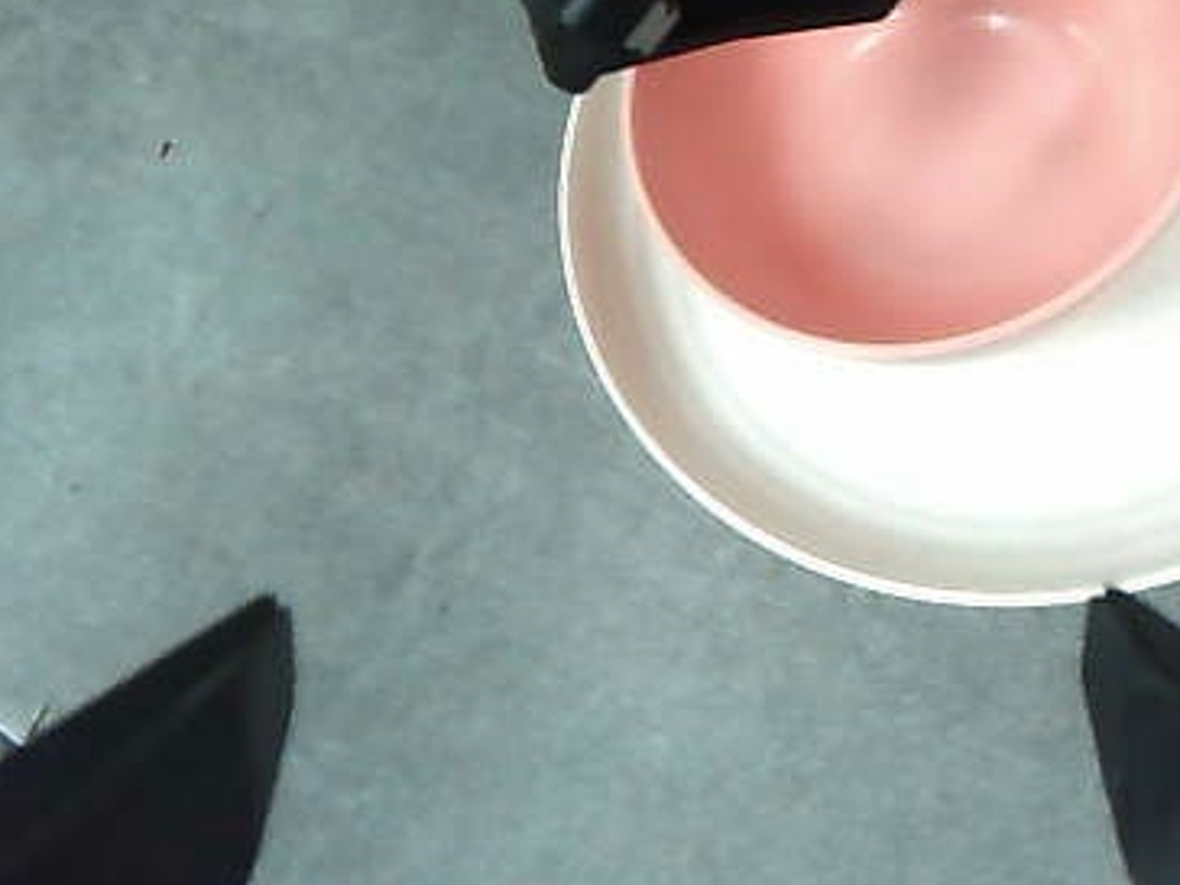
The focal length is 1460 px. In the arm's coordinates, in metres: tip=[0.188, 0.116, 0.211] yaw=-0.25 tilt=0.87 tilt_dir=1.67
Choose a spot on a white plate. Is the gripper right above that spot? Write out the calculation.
White plate: at (1132, 442)
Going straight down, the gripper lands at: (1058, 826)
Offset right in the image ≈ 0.024 m
Offset up in the image ≈ 0.073 m
Image right, in the arm's axes = (cos(yaw), sin(yaw)) = (cos(-0.25), sin(-0.25)) = (0.969, -0.247)
Image up, in the arm's axes = (-sin(yaw), cos(yaw)) = (0.247, 0.969)
Move = offset right × image right + offset up × image up = 0.024 × (0.969, -0.247) + 0.073 × (0.247, 0.969) = (0.041, 0.065) m
Target = tip + move = (0.188, 0.116) + (0.041, 0.065) = (0.229, 0.181) m
Distance to move = √(0.041² + 0.065²) = 0.077 m
Lined up (within 0.02 m)? 0.077 ≥ 0.02, so no
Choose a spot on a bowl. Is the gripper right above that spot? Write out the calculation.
Bowl: at (925, 179)
Going straight down, the gripper lands at: (1058, 826)
Offset right in the image ≈ -0.014 m
Offset up in the image ≈ 0.140 m
Image right, in the arm's axes = (cos(yaw), sin(yaw)) = (cos(-0.25), sin(-0.25)) = (0.969, -0.247)
Image up, in the arm's axes = (-sin(yaw), cos(yaw)) = (0.247, 0.969)
Move = offset right × image right + offset up × image up = -0.014 × (0.969, -0.247) + 0.140 × (0.247, 0.969) = (0.021, 0.139) m
Target = tip + move = (0.188, 0.116) + (0.021, 0.139) = (0.209, 0.255) m
Distance to move = √(0.021² + 0.139²) = 0.141 m
Lined up (within 0.02 m)? 0.141 ≥ 0.02, so no
